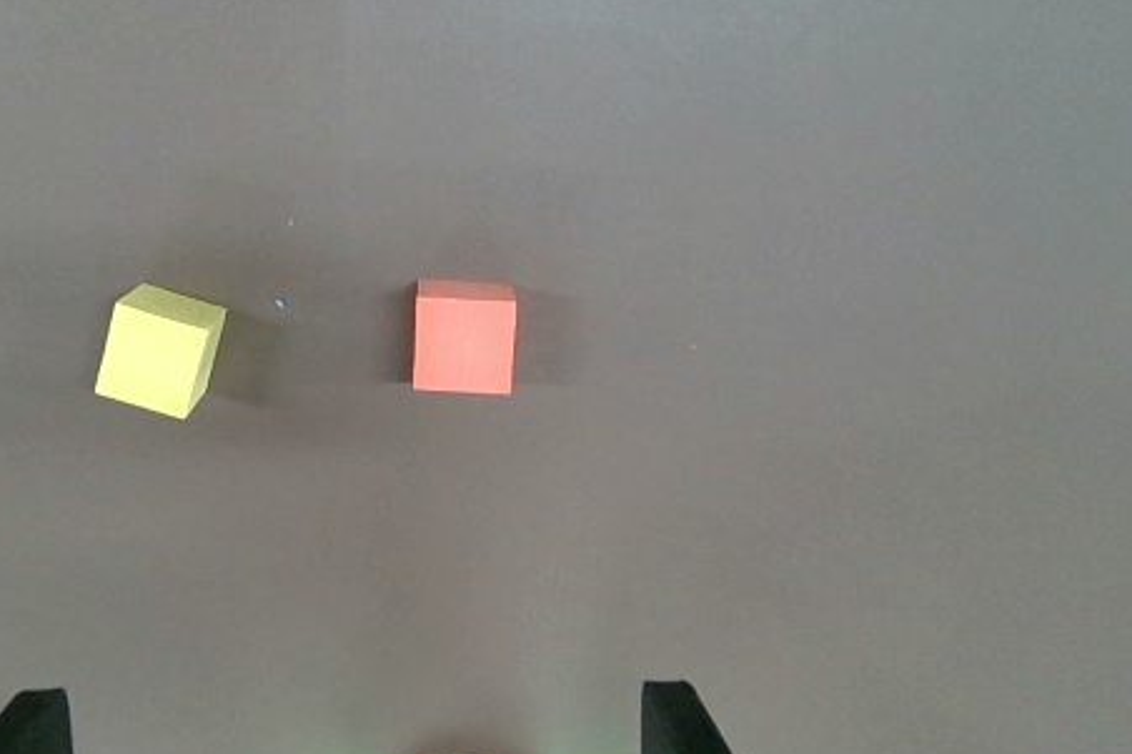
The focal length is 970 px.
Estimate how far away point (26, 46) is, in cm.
61.4
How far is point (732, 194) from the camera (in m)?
0.629
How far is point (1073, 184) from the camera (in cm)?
62.1
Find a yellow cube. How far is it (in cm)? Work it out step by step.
Location: (161, 344)
Edges: (145, 407), (174, 293)
Apparent size = √((174 - 145)² + (407 - 293)²) = 118 px
Actual size ≈ 7.8 cm
Distance = focal length × actual size / apparent size = 970 × 7.8 / 118 = 64.1 cm
